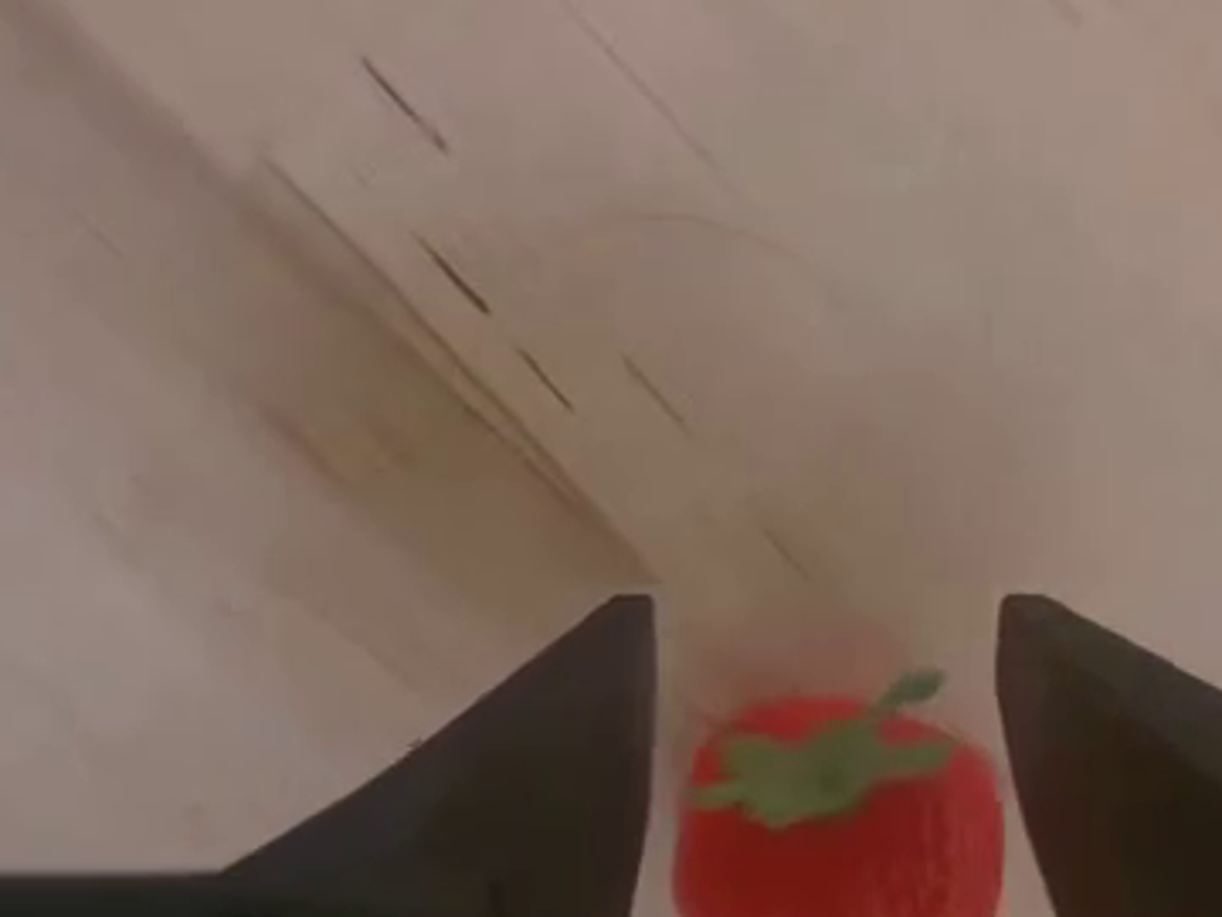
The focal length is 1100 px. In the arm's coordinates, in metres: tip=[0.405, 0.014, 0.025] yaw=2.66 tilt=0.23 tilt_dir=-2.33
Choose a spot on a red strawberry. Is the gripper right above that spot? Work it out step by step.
Red strawberry: at (843, 840)
Where the gripper would land: (799, 540)
Gap right in the picture ≈ 0.001 m
Gap up in the picture ≈ -0.023 m
Picture right, in the arm's axes = (cos(yaw), sin(yaw)) = (cos(2.66), sin(2.66)) = (-0.886, 0.463)
Picture up, in the arm's axes = (-sin(yaw), cos(yaw)) = (-0.463, -0.886)
Move = gap right * picture right + gap up * picture up = 0.001 * (-0.886, 0.463) + (-0.023) * (-0.463, -0.886) = (0.010, 0.021) m
Goal = tip + move = (0.405, 0.014) + (0.010, 0.021) = (0.415, 0.035) m
Length of the move = sqrt(0.010^2 + 0.021^2) = 0.023 m
Lined up (within 0.02 m)? 0.023 >= 0.02, so no
